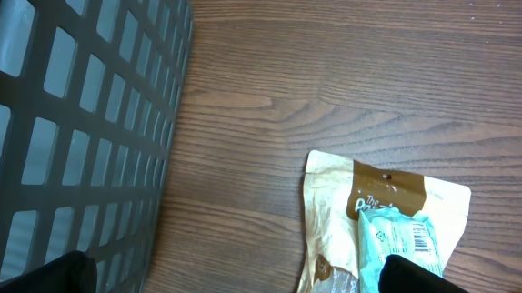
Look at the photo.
In which direction and by how much should the end effector translate sideways to align with the grey basket at (64,69)? Answer in centimetres. Answer in JSON. Positive means left. Answer: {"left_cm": 6.8}
Distance the end effector must still advance to draw level with the grey basket at (64,69)? Answer in centimetres. Answer in JSON. Answer: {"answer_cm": 5.4}
up or down in the cam view to aim at the grey basket at (64,69)
Answer in JSON. Answer: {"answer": "up"}
